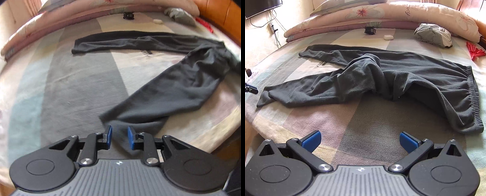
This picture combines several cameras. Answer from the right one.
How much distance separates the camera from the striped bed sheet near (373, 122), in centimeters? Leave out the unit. 23.3
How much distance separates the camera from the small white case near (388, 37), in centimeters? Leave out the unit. 57.2
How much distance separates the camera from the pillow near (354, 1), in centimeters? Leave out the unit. 75.3
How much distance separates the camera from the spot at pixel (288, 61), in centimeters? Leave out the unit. 58.0
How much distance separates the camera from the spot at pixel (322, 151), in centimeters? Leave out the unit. 19.9
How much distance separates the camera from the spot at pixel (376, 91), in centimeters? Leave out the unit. 27.5
